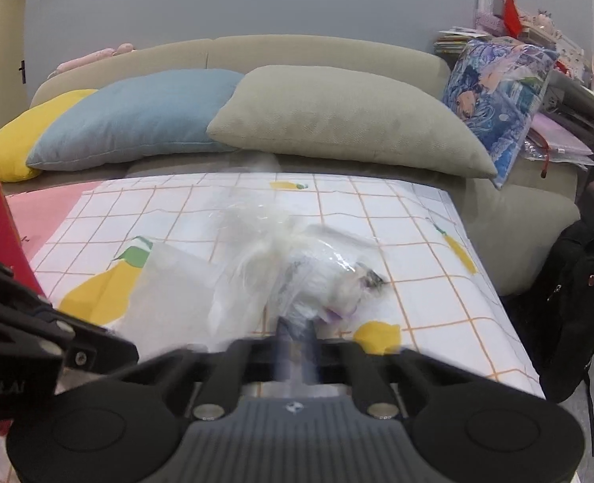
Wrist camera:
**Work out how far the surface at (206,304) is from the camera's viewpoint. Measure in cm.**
17.5 cm

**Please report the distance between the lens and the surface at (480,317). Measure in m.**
0.189 m

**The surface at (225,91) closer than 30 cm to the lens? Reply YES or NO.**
NO

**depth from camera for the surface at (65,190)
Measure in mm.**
353 mm

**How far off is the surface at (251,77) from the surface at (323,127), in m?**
0.234 m

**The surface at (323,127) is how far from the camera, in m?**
0.388 m

